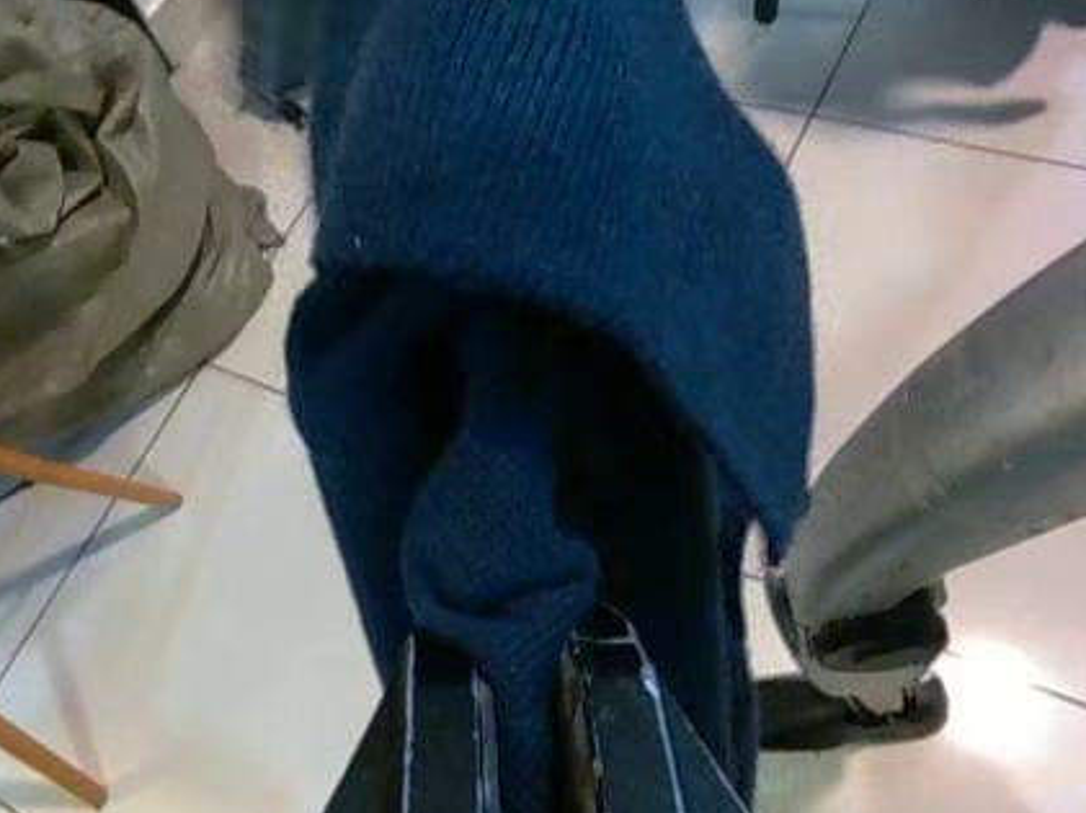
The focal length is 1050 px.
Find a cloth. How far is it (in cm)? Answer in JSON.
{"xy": [550, 326], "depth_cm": 9.3}
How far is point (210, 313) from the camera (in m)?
1.19
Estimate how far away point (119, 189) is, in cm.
105.1
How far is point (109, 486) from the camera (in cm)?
106.2
